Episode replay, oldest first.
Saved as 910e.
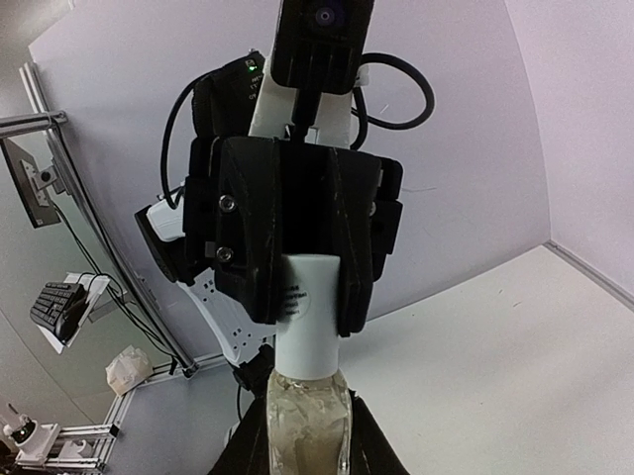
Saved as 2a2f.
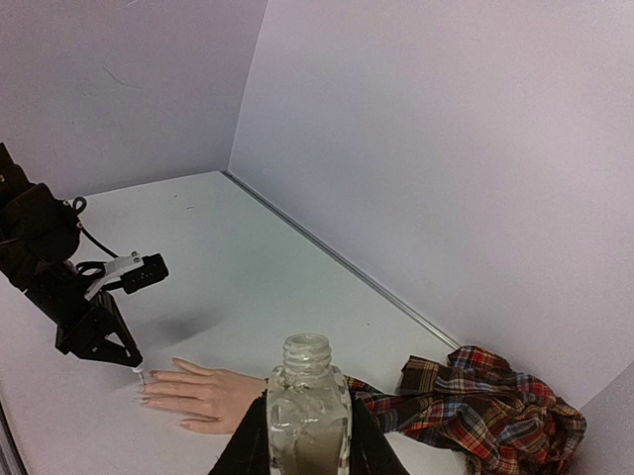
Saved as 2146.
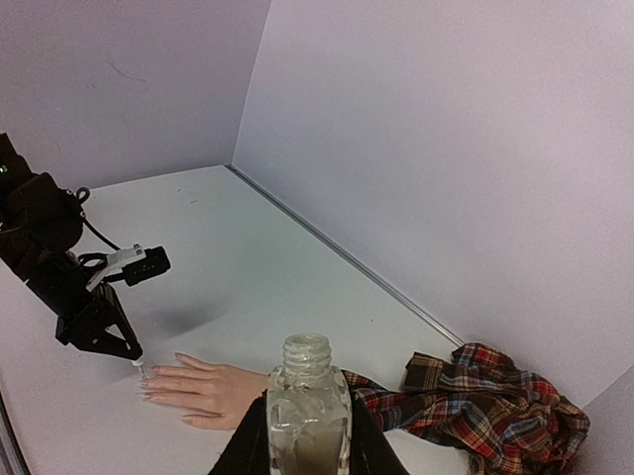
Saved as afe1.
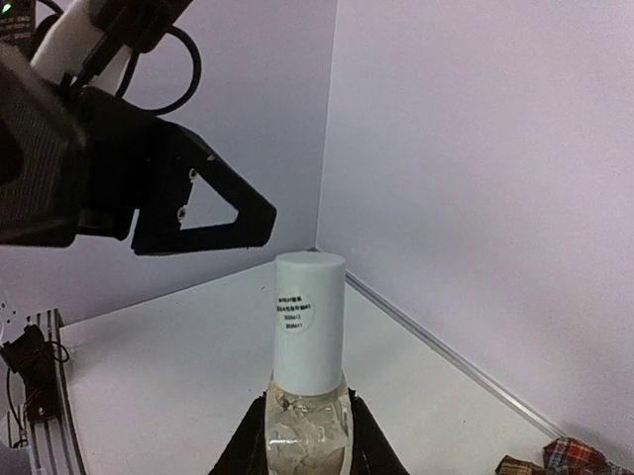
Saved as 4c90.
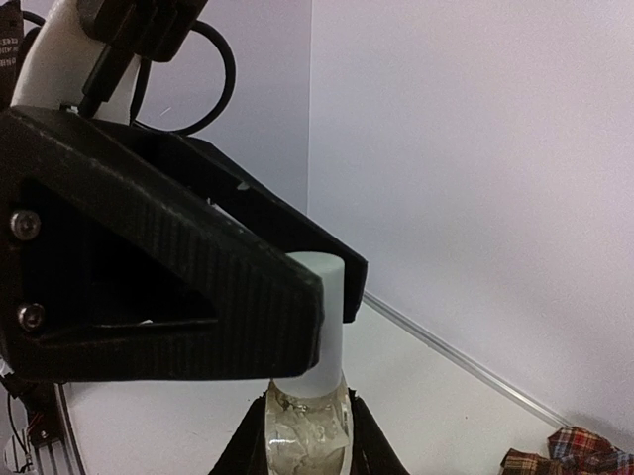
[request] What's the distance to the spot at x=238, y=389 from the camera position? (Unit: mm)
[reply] The camera is separated from the spot at x=238, y=389 by 585 mm.
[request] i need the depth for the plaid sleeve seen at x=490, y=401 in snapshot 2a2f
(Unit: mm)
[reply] The depth at the plaid sleeve seen at x=490, y=401 in snapshot 2a2f is 416 mm.
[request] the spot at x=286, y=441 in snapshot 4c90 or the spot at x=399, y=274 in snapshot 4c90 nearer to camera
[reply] Checking the spot at x=286, y=441 in snapshot 4c90 against the spot at x=399, y=274 in snapshot 4c90, the one with less depth is the spot at x=286, y=441 in snapshot 4c90.
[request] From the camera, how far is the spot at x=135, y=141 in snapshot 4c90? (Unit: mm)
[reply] The distance from the camera to the spot at x=135, y=141 in snapshot 4c90 is 93 mm.
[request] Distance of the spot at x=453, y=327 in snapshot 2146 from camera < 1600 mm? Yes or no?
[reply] Yes.
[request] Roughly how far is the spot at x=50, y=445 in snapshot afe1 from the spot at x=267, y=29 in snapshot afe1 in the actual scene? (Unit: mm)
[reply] The actual distance between the spot at x=50, y=445 in snapshot afe1 and the spot at x=267, y=29 in snapshot afe1 is close to 925 mm.
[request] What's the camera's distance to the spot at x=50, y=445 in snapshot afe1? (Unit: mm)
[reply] The photo places the spot at x=50, y=445 in snapshot afe1 at a depth of 378 mm.
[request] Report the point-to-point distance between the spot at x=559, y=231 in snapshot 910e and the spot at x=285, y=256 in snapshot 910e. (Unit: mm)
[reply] The spot at x=559, y=231 in snapshot 910e and the spot at x=285, y=256 in snapshot 910e sit about 933 mm from each other.
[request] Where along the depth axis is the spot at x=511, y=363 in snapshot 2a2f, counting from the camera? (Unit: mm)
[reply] In camera coordinates, the spot at x=511, y=363 in snapshot 2a2f has a depth of 597 mm.
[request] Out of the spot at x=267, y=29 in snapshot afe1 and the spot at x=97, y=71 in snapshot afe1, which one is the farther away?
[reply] Between the spot at x=267, y=29 in snapshot afe1 and the spot at x=97, y=71 in snapshot afe1, the one lying at greater depth is the spot at x=267, y=29 in snapshot afe1.
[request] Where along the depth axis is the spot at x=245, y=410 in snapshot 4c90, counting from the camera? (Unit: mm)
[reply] The photo places the spot at x=245, y=410 in snapshot 4c90 at a depth of 545 mm.
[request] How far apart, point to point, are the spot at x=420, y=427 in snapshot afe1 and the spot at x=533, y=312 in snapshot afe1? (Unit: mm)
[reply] The distance of the spot at x=420, y=427 in snapshot afe1 from the spot at x=533, y=312 in snapshot afe1 is about 293 mm.
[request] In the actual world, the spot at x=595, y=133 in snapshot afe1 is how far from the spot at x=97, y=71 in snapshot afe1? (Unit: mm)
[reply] A straight line from the spot at x=595, y=133 in snapshot afe1 to the spot at x=97, y=71 in snapshot afe1 would be 593 mm long.
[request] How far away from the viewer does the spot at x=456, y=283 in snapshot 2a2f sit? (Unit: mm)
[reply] The distance from the camera to the spot at x=456, y=283 in snapshot 2a2f is 651 mm.
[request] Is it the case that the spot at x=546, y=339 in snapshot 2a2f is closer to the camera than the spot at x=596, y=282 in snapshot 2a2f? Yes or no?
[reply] No.
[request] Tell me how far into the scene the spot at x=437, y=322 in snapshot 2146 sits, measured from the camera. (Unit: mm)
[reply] The estimated depth of the spot at x=437, y=322 in snapshot 2146 from the camera is 677 mm.
